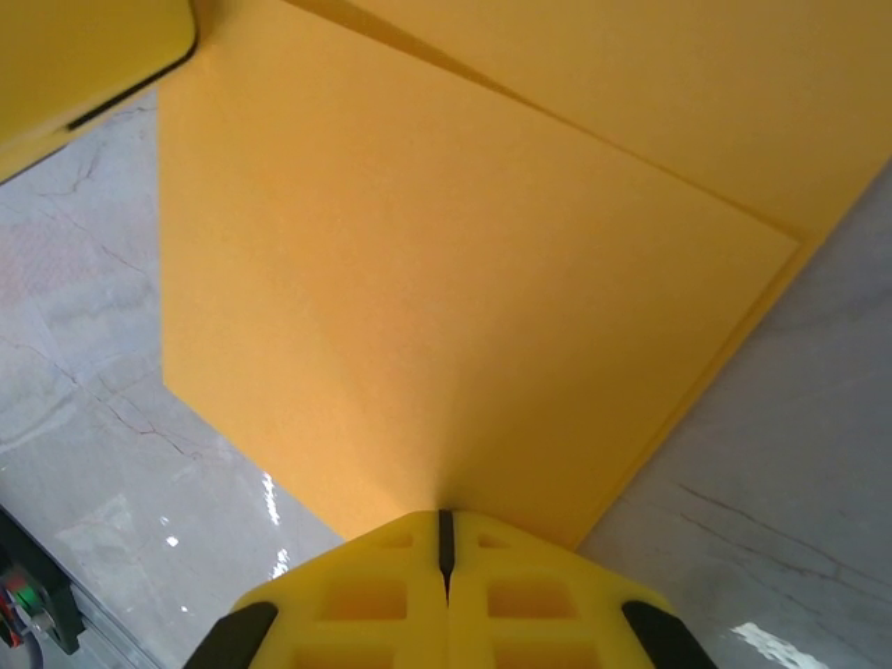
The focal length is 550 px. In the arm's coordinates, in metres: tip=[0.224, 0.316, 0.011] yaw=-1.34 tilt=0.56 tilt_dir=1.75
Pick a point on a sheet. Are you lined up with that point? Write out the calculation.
Sheet: at (462, 279)
Where the gripper would land: (455, 534)
Error right in the image ≈ 0.003 m
Error up in the image ≈ 0.048 m
Image right, in the arm's axes = (cos(yaw), sin(yaw)) = (cos(-1.34), sin(-1.34)) = (0.229, -0.973)
Image up, in the arm's axes = (-sin(yaw), cos(yaw)) = (0.973, 0.229)
Move = error right × image right + error up × image up = 0.003 × (0.229, -0.973) + 0.048 × (0.973, 0.229) = (0.047, 0.008) m
New position = tip + move = (0.224, 0.316) + (0.047, 0.008) = (0.271, 0.324) m
Distance to move = √(0.047² + 0.008²) = 0.048 m
Lined up (within 0.02 m)? 0.048 ≥ 0.02, so no
